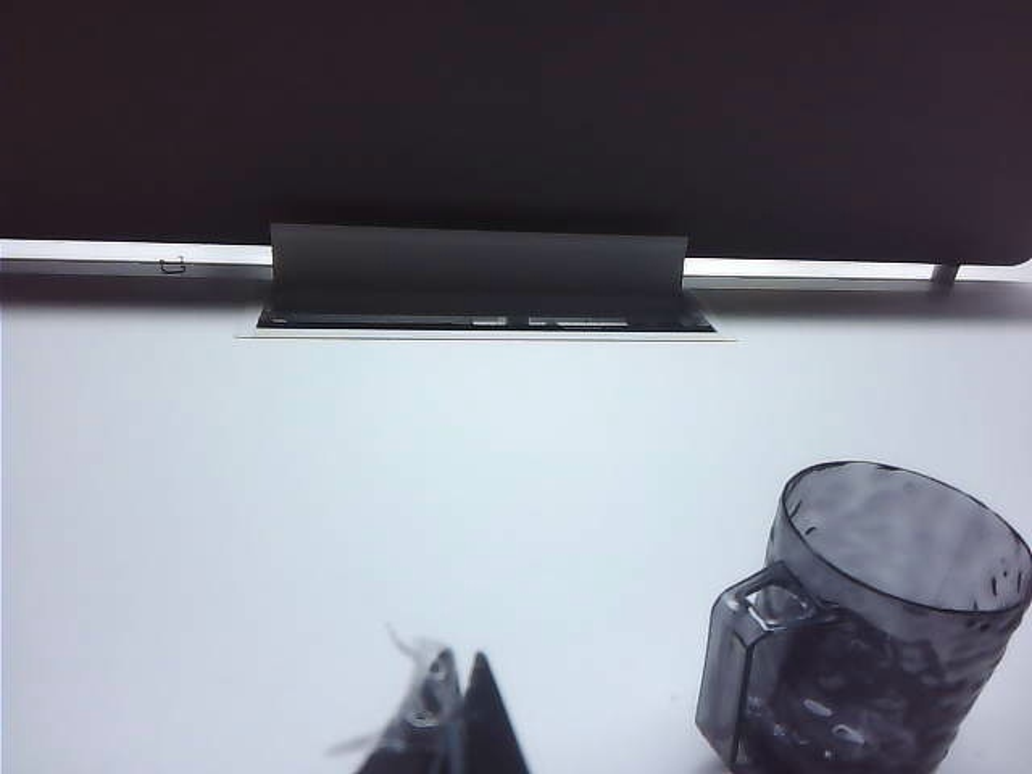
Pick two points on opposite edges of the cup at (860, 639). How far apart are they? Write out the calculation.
Real size ≈ 8.0 cm
Edge pixels: (750, 576), (972, 704)
Size in the image = √((972 - 750)² + (704 - 576)²) = 256 px
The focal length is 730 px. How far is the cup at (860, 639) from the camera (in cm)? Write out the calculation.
Distance = focal length · real size / size in the image = 730 · 8.0 / 256 = 22.8 cm
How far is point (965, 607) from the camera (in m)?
0.257
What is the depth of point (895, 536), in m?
0.273
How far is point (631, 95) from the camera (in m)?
0.609
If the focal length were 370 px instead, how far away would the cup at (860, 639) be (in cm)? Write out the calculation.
Distance = focal length · real size / size in the image = 370 · 8.0 / 256 = 11.6 cm
